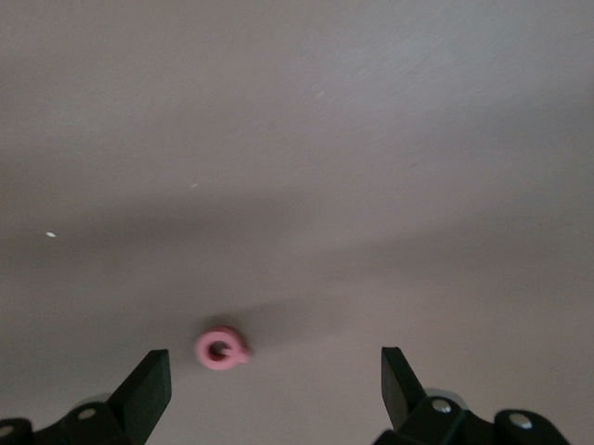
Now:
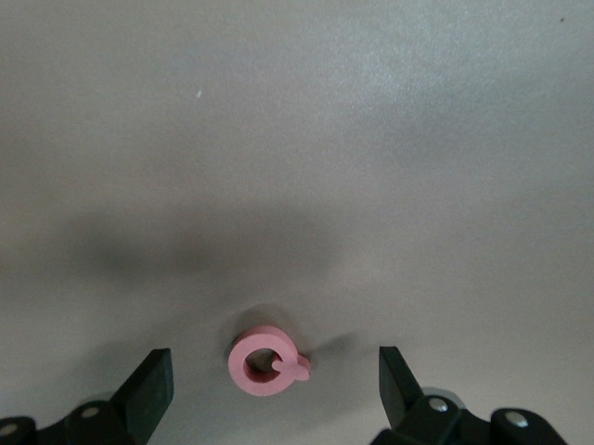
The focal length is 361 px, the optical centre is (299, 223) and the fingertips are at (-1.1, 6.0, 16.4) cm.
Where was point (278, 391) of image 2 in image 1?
[227, 368]
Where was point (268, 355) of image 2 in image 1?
[222, 345]
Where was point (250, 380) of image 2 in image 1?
[209, 359]
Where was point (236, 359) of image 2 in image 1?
[201, 345]
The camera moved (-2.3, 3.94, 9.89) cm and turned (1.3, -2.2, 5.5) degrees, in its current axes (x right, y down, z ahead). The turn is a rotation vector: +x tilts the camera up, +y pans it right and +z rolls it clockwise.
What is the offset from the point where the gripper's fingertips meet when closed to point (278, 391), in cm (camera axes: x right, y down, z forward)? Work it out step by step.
In image 1: (227, 368)
Lens distortion: small
Corrected for the turn = (227, 368) rotated by (-1.3, 2.2, -5.5) degrees = (255, 382)
Parallax in x = 255 - 278 = -23 px
Pixels from centre = 255 - 299 = -44 px
Depth = (focal length × move right - pixels from centre × move ahead) / parallax = (361 × (-2.3) - (-44) × 9.89) / (-23) = (-830.3 - (-435.16)) / (-23) = -395.14 / (-23) = 17.2 cm
Right of the camera = (x - centre x) × depth / focal length = (278 - 299) × 17.2 / 361 = -1.0 cm
Down from the camera = (y - centre y) × depth / focal length = (391 - 223) × 17.2 / 361 = 8.0 cm
From the fingertips = (right, down, depth) - fingertips = (-1.0, 8.0, 17.2) - (-1.1, 6.0, 16.4) = (0.1, 2.0, 0.8) cm
If I closed now, would that point be between the fingertips? no
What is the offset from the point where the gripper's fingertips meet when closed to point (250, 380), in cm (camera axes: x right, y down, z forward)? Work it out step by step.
In image 1: (209, 359)
Lens distortion: small
Corrected for the turn = (209, 359) rotated by (-1.3, 2.2, -5.5) degrees = (237, 375)
Parallax in x = 237 - 250 = -13 px
Pixels from centre = 237 - 299 = -62 px
Depth = (focal length × move right - pixels from centre × move ahead) / parallax = (361 × (-2.3) - (-62) × 9.89) / (-13) = (-830.3 - (-613.18)) / (-13) = -217.12 / (-13) = 16.7 cm
Right of the camera = (x - centre x) × depth / focal length = (250 - 299) × 16.7 / 361 = -2.3 cm
Down from the camera = (y - centre y) × depth / focal length = (380 - 223) × 16.7 / 361 = 7.3 cm
From the fingertips = (right, down, depth) - fingertips = (-2.3, 7.3, 16.7) - (-1.1, 6.0, 16.4) = (-1.2, 1.3, 0.3) cm
If I closed now, would that point be between the fingertips? maybe
